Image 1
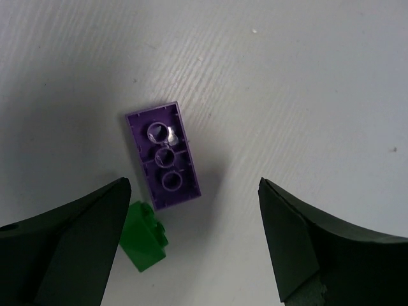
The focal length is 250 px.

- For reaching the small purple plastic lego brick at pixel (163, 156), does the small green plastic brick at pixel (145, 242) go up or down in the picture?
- up
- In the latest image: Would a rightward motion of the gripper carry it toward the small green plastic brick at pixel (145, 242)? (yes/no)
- no
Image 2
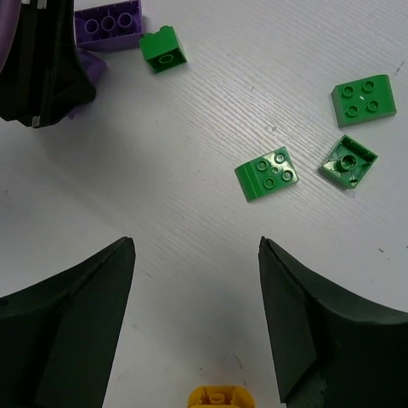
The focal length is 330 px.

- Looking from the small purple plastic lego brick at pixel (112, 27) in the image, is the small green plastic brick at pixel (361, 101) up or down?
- down
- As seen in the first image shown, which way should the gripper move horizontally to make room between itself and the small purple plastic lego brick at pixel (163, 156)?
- right
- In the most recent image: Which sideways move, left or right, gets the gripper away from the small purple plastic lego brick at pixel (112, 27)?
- right
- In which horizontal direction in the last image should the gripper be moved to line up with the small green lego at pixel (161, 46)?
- left
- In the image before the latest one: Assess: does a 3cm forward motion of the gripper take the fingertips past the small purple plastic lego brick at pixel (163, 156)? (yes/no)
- yes
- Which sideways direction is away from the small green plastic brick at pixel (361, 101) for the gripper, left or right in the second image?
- left
